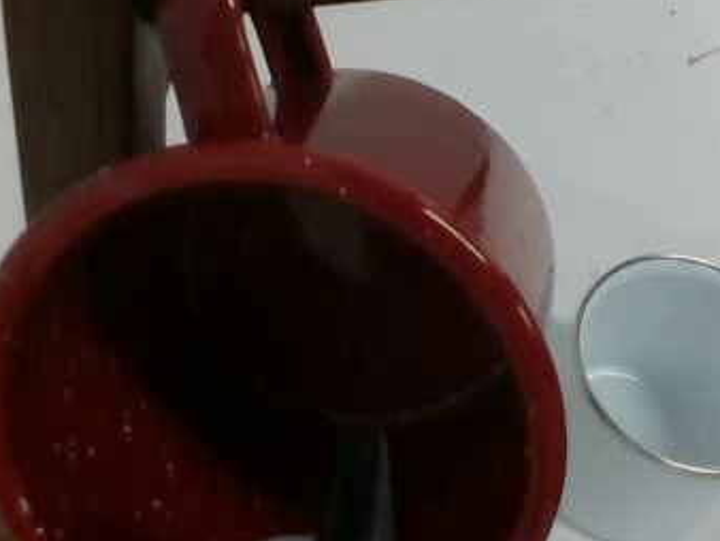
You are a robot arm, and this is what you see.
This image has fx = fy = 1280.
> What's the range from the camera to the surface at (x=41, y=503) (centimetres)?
It's 22.8 centimetres away.
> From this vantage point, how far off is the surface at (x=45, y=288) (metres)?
Its depth is about 0.217 metres.
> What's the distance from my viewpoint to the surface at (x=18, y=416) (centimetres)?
22.5 centimetres.
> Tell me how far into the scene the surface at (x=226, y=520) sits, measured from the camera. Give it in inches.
About 10.4 inches.
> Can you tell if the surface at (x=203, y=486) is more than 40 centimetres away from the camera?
Nope
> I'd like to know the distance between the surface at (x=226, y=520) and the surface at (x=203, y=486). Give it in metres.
About 0.009 metres.
